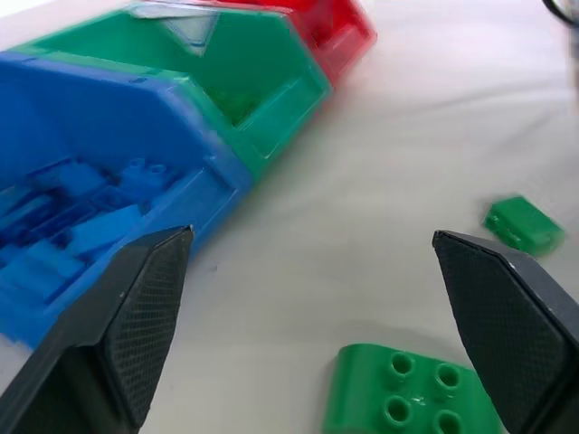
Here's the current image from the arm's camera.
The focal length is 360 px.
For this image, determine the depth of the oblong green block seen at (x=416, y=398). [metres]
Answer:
0.12
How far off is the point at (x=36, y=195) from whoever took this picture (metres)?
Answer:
0.22
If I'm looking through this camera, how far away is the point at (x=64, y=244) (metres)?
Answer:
0.18
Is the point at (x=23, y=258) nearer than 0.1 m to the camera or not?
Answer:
no
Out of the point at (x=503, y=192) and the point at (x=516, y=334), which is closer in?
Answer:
point at (x=516, y=334)
